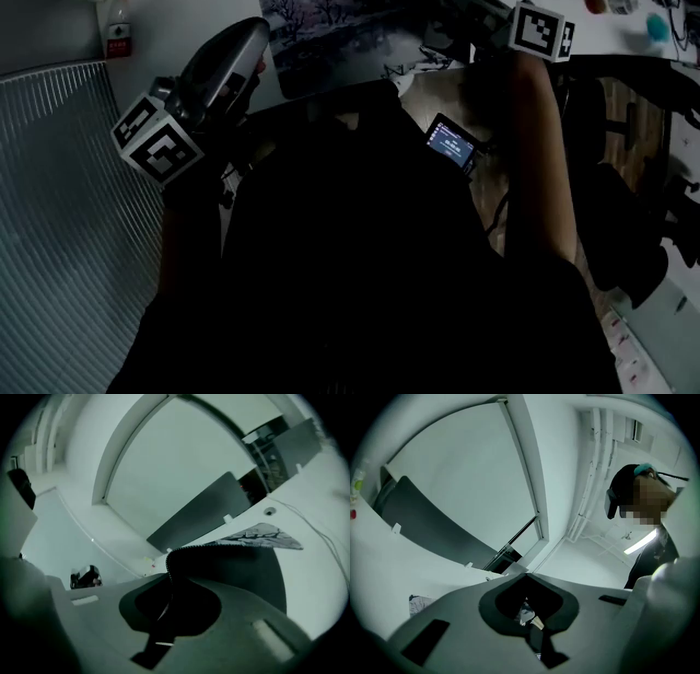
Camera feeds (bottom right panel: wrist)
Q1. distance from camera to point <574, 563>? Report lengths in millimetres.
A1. 2557 millimetres

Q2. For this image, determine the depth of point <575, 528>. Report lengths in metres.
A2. 2.301 metres

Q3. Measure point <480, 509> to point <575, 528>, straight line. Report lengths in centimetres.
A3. 254.4 centimetres

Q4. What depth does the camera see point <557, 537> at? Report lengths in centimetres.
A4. 234.1 centimetres

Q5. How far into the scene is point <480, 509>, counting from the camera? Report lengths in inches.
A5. 23.1 inches

